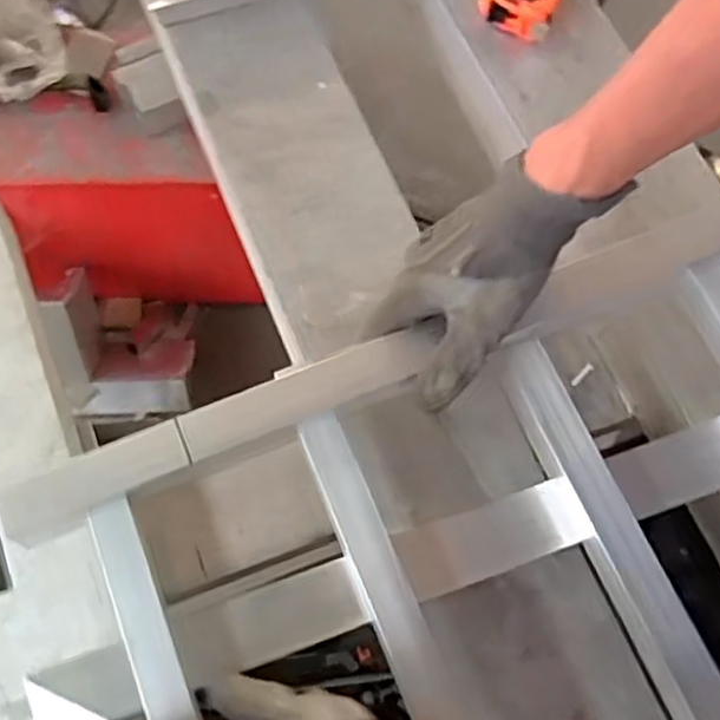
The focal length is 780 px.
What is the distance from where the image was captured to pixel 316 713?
0.362m

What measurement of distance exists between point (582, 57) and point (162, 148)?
0.554 m

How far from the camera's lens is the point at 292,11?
662mm

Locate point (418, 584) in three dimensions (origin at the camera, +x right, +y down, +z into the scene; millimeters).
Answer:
(33, 137, 476)

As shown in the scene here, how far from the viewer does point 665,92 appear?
0.412 meters

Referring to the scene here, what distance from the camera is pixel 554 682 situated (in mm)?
492

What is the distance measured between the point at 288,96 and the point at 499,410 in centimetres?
31.3

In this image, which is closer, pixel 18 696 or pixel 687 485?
pixel 18 696

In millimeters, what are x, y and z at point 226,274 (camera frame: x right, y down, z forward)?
(-245, -152, 1389)

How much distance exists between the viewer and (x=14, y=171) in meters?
0.993

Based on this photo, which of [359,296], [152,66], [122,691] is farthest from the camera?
[152,66]

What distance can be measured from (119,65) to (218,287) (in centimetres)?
45.7

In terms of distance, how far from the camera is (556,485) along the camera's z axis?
49.7 cm

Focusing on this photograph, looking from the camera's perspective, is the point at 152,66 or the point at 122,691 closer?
the point at 122,691

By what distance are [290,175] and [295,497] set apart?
0.822 ft

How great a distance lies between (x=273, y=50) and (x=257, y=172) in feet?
0.385

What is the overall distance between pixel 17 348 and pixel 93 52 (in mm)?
623

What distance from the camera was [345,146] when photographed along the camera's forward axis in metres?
0.632

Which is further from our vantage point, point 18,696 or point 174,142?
point 174,142

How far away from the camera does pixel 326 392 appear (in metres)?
0.480

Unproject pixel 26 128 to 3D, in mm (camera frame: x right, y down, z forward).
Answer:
(-443, -306, 999)

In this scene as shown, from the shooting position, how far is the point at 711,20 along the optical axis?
400 mm

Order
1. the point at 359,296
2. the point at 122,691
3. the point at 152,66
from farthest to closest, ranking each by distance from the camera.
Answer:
the point at 152,66, the point at 359,296, the point at 122,691
